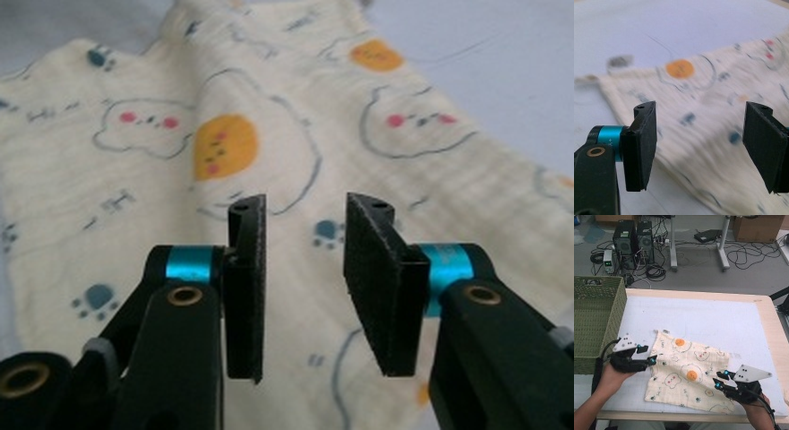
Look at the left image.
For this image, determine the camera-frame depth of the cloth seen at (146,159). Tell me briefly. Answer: The cloth seen at (146,159) sits 8.2 inches from the camera.
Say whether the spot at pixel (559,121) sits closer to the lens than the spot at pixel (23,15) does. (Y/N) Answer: Y.
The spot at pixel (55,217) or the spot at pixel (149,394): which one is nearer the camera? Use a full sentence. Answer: Between the spot at pixel (55,217) and the spot at pixel (149,394), the one closer to the camera is the spot at pixel (149,394).
